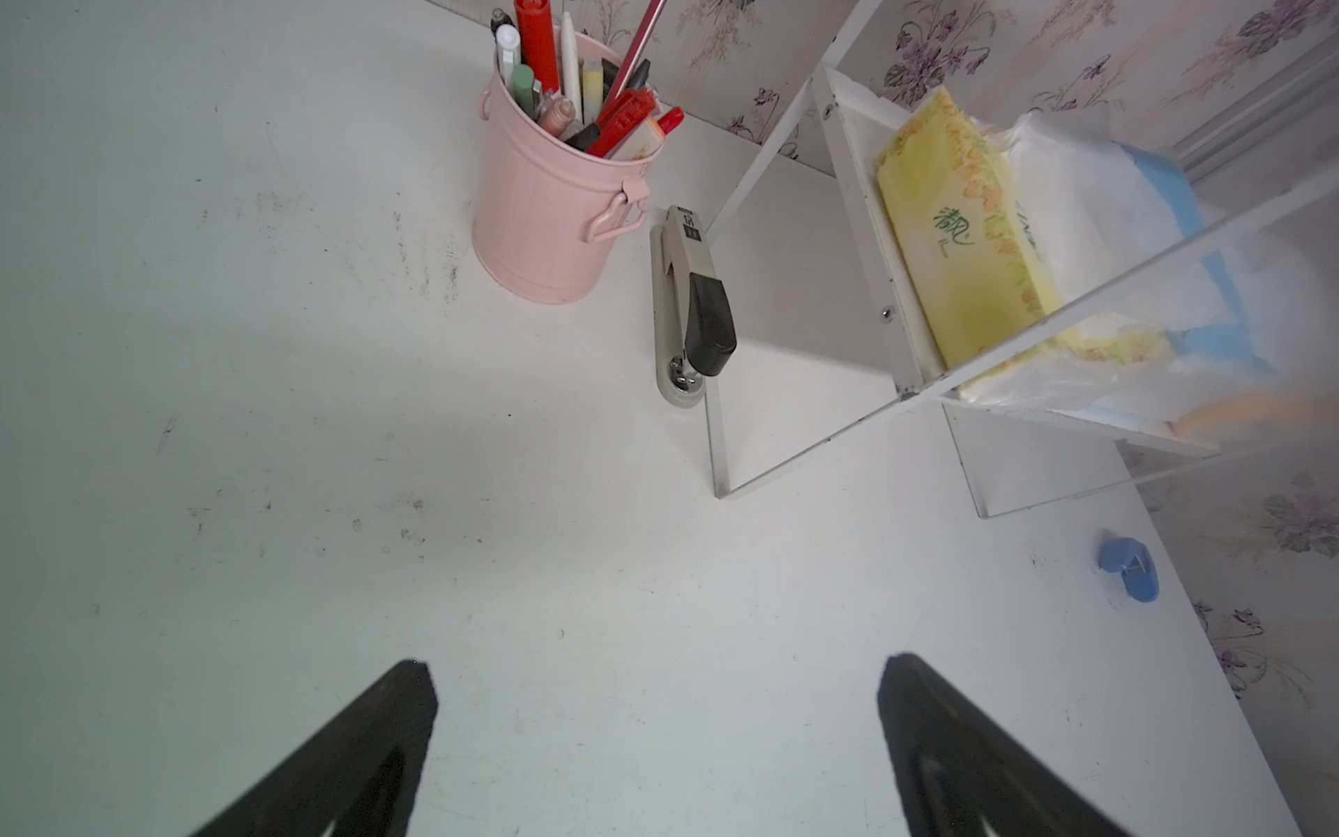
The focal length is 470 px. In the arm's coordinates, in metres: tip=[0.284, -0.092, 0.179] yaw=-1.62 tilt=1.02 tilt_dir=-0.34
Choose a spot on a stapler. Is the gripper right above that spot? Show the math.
Stapler: pixel (694, 323)
Going straight down, the gripper lands at: (513, 679)
Offset right in the picture ≈ 0.079 m
Offset up in the picture ≈ 0.191 m
Picture right, in the arm's axes = (cos(yaw), sin(yaw)) = (cos(-1.62), sin(-1.62)) = (-0.049, -0.999)
Picture up, in the arm's axes = (-sin(yaw), cos(yaw)) = (0.999, -0.049)
Move = offset right * picture right + offset up * picture up = 0.079 * (-0.049, -0.999) + 0.191 * (0.999, -0.049) = (0.187, -0.088) m
New position = tip + move = (0.284, -0.092) + (0.187, -0.088) = (0.471, -0.180) m
Length of the move = sqrt(0.187^2 + (-0.088)^2) = 0.207 m
Lined up (within 0.02 m)? 0.207 >= 0.02, so no
